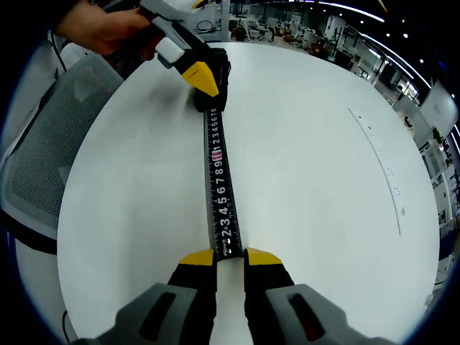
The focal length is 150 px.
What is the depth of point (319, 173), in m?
0.169
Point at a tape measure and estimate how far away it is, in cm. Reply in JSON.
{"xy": [226, 238], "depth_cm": 11.9}
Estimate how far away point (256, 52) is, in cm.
36.9
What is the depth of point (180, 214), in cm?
14.0
